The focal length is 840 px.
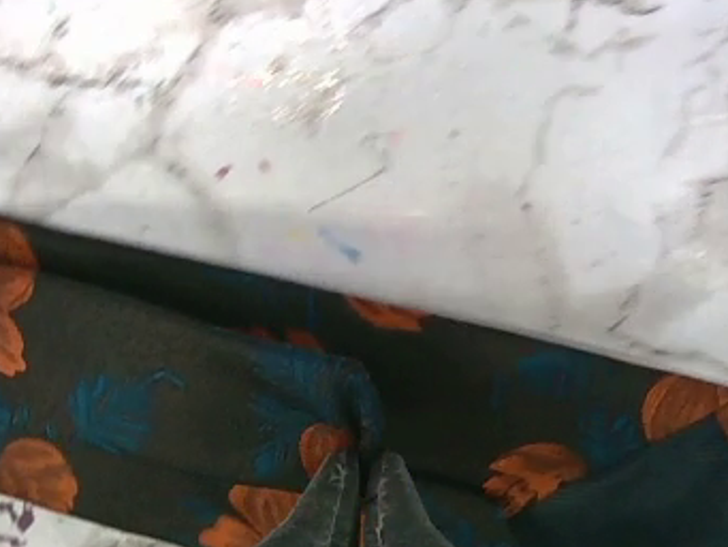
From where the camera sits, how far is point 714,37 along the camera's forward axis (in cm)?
14.8

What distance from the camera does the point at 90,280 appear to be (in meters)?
0.187

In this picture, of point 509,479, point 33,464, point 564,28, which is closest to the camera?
point 564,28

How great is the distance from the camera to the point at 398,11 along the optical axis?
0.159 meters

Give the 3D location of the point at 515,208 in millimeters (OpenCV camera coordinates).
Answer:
(30, -12, 164)

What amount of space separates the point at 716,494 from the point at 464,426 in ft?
0.178

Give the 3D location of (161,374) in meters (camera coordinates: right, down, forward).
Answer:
(-0.044, 0.022, 0.182)

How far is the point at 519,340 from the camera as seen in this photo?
0.552 feet

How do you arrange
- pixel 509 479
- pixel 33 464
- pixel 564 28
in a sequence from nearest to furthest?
pixel 564 28
pixel 509 479
pixel 33 464

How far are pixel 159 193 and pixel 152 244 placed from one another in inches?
0.44

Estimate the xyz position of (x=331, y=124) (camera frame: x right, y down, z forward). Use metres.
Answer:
(-0.006, -0.028, 0.167)

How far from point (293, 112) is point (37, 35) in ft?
0.178

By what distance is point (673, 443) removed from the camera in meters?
0.167

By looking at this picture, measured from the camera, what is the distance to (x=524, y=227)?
0.164 m

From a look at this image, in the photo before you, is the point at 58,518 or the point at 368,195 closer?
the point at 368,195

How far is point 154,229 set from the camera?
0.181 meters

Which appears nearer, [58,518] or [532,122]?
[532,122]

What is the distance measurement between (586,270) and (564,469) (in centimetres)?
4.3

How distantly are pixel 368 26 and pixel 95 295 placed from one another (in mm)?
80

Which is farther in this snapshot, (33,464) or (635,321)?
(33,464)

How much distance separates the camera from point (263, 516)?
7.44 inches

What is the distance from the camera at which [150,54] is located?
17.2 centimetres

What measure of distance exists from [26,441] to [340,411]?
0.259 ft
